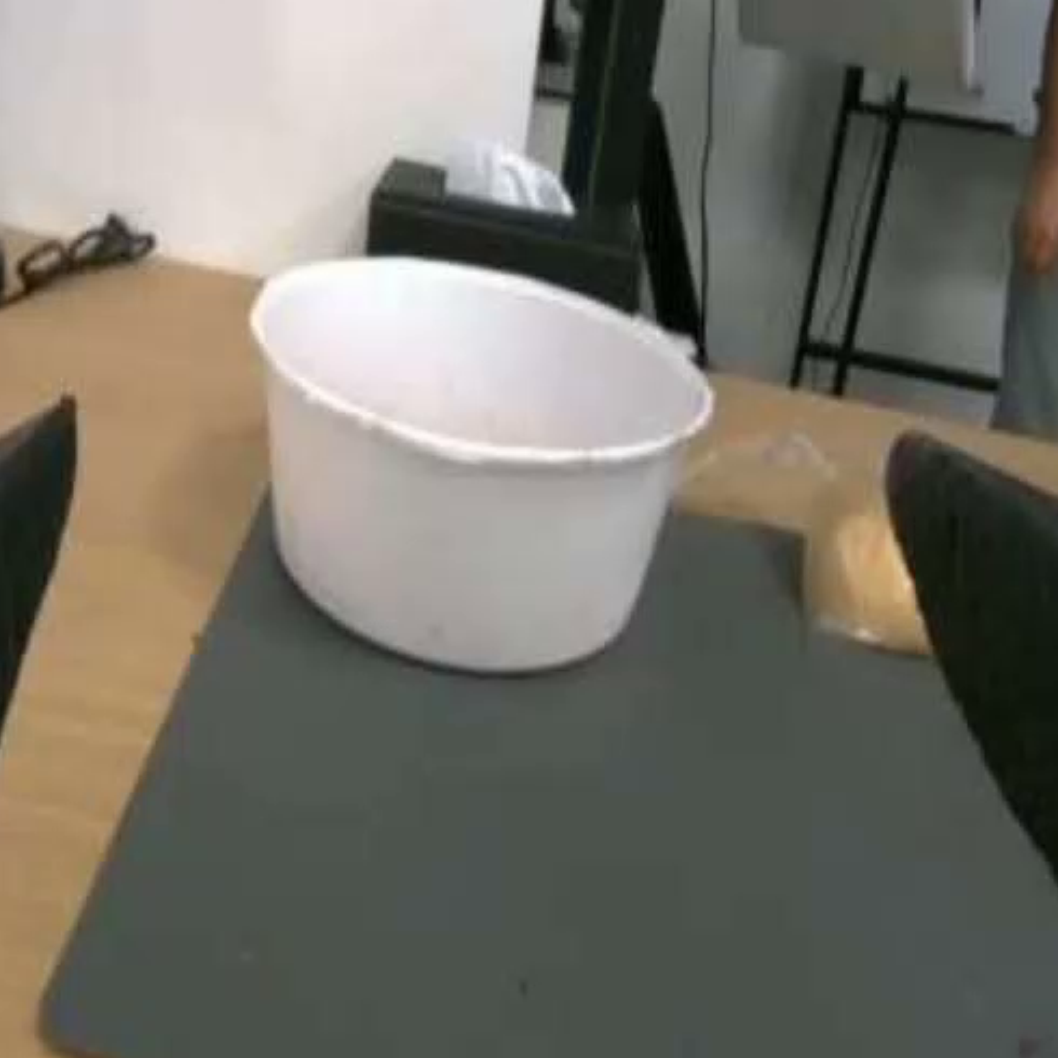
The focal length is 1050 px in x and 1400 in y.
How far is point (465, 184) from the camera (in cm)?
80.4
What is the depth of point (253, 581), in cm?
51.7
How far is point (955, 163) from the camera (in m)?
2.74
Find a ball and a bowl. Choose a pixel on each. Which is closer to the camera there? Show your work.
Ball: pixel (866, 575), depth: about 53.5 cm
Bowl: pixel (476, 467), depth: about 42.2 cm
Depths: 42.2 < 53.5
Closer: bowl
